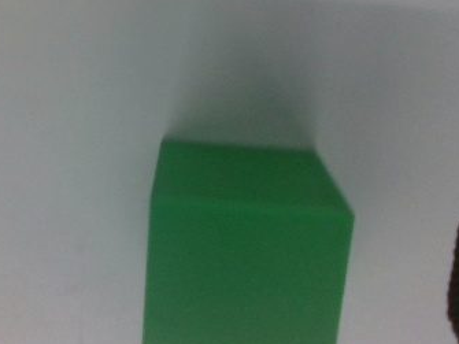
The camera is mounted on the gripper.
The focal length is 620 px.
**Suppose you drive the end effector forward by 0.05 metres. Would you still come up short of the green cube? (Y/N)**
N

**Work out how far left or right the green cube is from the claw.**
right by 0.012 metres

